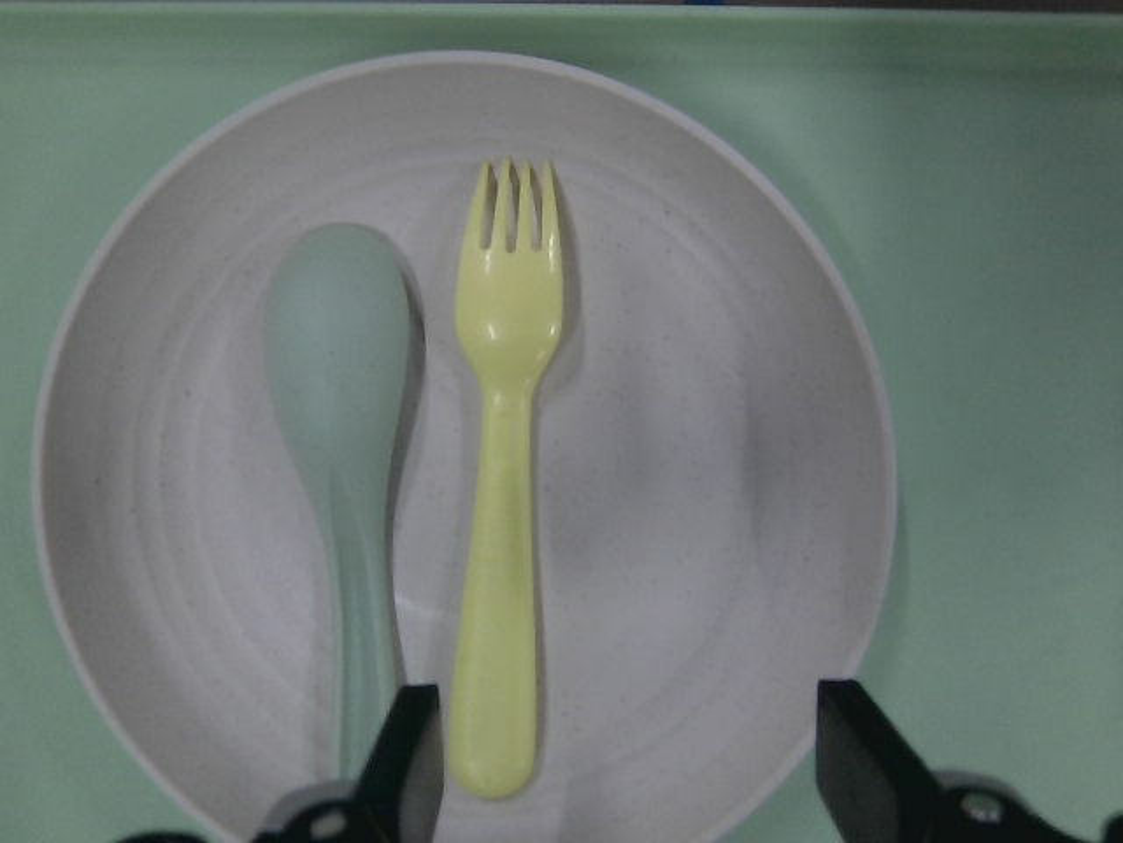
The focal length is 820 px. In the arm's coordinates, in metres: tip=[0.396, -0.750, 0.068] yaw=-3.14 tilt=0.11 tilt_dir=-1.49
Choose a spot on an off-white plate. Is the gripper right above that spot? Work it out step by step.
Off-white plate: at (715, 443)
Going straight down, the gripper lands at: (614, 643)
Error right in the picture ≈ 0.027 m
Error up in the picture ≈ 0.053 m
Picture right, in the arm's axes = (cos(yaw), sin(yaw)) = (cos(-3.14), sin(-3.14)) = (-1.000, -0.002)
Picture up, in the arm's axes = (-sin(yaw), cos(yaw)) = (0.002, -1.000)
Move = error right * picture right + error up * picture up = 0.027 * (-1.000, -0.002) + 0.053 * (0.002, -1.000) = (-0.027, -0.053) m
New position = tip + move = (0.396, -0.750) + (-0.027, -0.053) = (0.369, -0.803) m
Length of the move = sqrt((-0.027)^2 + (-0.053)^2) = 0.059 m
Lined up (within 0.02 m)? 0.059 >= 0.02, so no
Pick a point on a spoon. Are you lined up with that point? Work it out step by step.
Spoon: at (337, 306)
Going straight down, the gripper lands at: (614, 643)
Error right in the picture ≈ -0.068 m
Error up in the picture ≈ 0.090 m
Picture right, in the arm's axes = (cos(yaw), sin(yaw)) = (cos(-3.14), sin(-3.14)) = (-1.000, -0.002)
Picture up, in the arm's axes = (-sin(yaw), cos(yaw)) = (0.002, -1.000)
Move = error right * picture right + error up * picture up = -0.068 * (-1.000, -0.002) + 0.090 * (0.002, -1.000) = (0.068, -0.090) m
New position = tip + move = (0.396, -0.750) + (0.068, -0.090) = (0.464, -0.840) m
Length of the move = sqrt(0.068^2 + (-0.090)^2) = 0.113 m
Lined up (within 0.02 m)? 0.113 >= 0.02, so no
